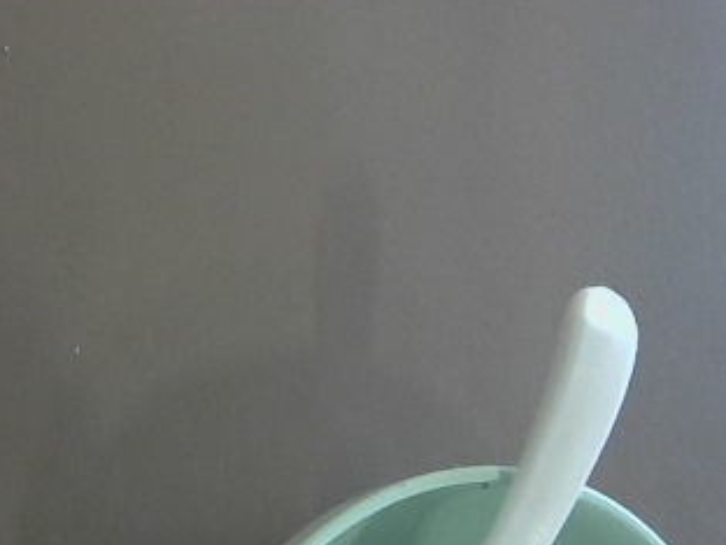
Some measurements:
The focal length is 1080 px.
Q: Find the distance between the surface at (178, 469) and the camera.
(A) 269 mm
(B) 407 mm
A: (A)
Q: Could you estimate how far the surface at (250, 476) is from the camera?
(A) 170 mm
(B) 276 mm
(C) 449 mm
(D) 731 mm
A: (B)
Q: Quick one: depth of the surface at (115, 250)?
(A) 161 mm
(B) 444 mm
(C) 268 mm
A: (C)
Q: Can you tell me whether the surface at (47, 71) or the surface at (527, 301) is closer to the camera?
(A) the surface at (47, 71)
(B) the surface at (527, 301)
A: (A)
